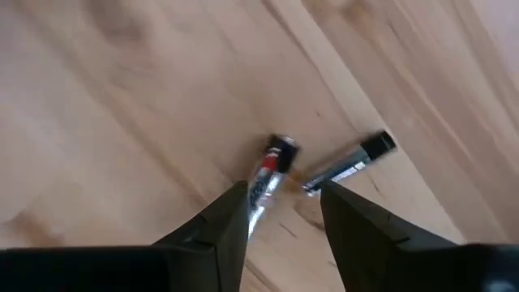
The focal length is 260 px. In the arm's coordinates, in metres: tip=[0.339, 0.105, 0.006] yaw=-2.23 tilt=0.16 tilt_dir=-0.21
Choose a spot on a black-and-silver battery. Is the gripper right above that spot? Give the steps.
Black-and-silver battery: pixel (281, 149)
Where the gripper would land: (288, 179)
Offset right in the image ~ -0.004 m
Offset up in the image ~ 0.016 m
Image right, in the arm's axes = (cos(yaw), sin(yaw)) = (cos(-2.23), sin(-2.23)) = (-0.612, -0.790)
Image up, in the arm's axes = (-sin(yaw), cos(yaw)) = (0.790, -0.612)
Move = offset right * image right + offset up * image up = -0.004 * (-0.612, -0.790) + 0.016 * (0.790, -0.612) = (0.015, -0.007) m
Target = tip + move = (0.339, 0.105) + (0.015, -0.007) = (0.354, 0.098) m
Length of the move = sqrt(0.015**2 + (-0.007)**2) = 0.017 m
Lined up (within 0.02 m)? 0.017 < 0.02, so yes
